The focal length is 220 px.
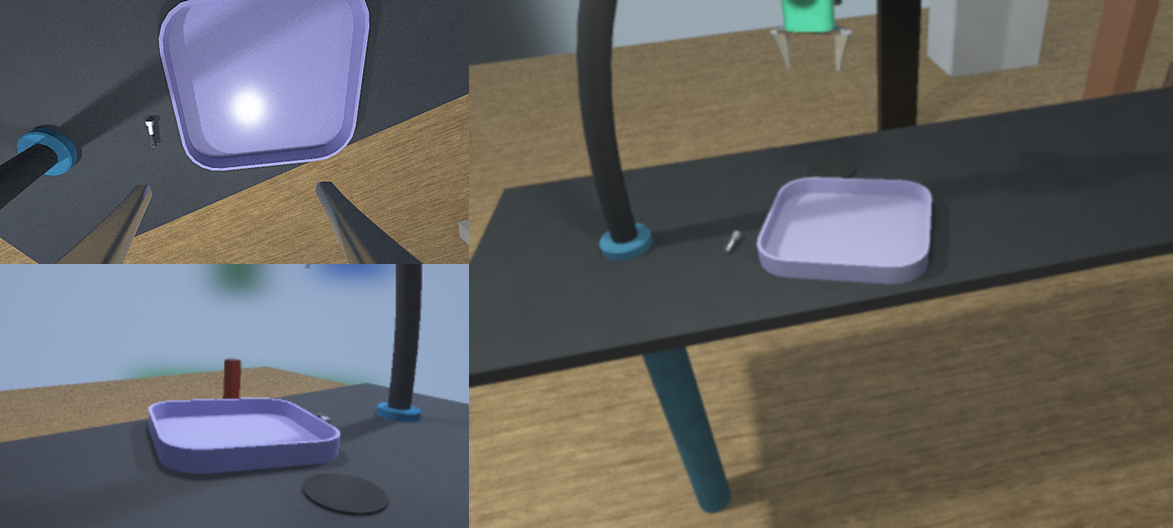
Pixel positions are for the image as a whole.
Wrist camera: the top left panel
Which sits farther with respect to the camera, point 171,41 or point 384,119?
point 384,119

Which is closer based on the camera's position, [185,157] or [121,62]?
[121,62]

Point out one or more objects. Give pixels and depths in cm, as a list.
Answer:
- tray (265,78): 35.5 cm
- bolt (151,131): 38.2 cm

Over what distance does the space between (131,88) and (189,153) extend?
0.141 meters

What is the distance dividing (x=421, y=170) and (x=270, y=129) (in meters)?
1.667

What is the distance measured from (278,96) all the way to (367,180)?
150.8cm

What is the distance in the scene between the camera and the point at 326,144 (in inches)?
16.03

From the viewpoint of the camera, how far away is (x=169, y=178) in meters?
0.441

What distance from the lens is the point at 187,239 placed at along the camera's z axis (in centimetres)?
176.9

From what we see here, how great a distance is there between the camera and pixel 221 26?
0.322 meters

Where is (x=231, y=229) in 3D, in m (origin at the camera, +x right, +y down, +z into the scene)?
(-0.020, 0.757, 1.727)

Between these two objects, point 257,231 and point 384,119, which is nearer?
point 384,119

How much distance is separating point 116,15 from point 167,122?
0.570 feet

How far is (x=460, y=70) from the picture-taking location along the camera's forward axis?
357 millimetres

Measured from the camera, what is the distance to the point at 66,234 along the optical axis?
504mm

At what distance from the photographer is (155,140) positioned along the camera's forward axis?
39.3 centimetres

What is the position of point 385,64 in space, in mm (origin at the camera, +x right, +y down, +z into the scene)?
(239, -107, 351)

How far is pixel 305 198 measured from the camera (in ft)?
5.261
